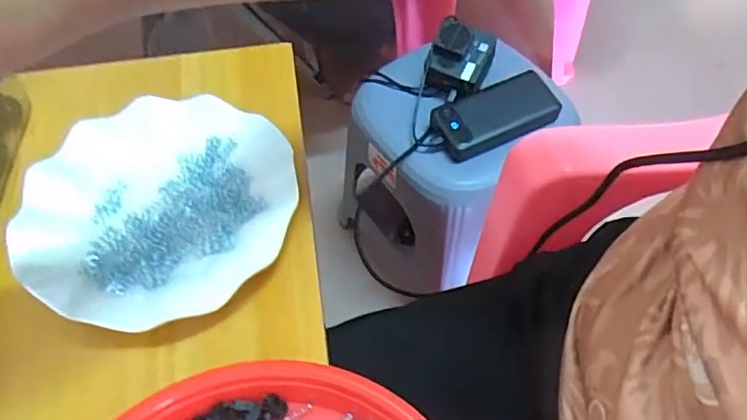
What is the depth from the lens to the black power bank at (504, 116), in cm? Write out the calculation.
Edge pixels: (442, 139), (553, 92)
Physical size parallel to the image plane: about 15.1 cm
Apparent size = sqrt((553 - 442)^2 + (139 - 92)^2) = 121 px
Focal length: about 540 px
Distance = focal length * physical size / apparent size = 540 * 15.1 / 121 = 67.4 cm
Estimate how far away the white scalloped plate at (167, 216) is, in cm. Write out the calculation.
Edge pixels: (8, 221), (291, 219)
Physical size parallel to the image plane: about 19.7 cm
Apparent size = sqrt((291 - 8)^2 + (221 - 219)^2) = 283 px
Distance = focal length * physical size / apparent size = 540 * 19.7 / 283 = 37.6 cm
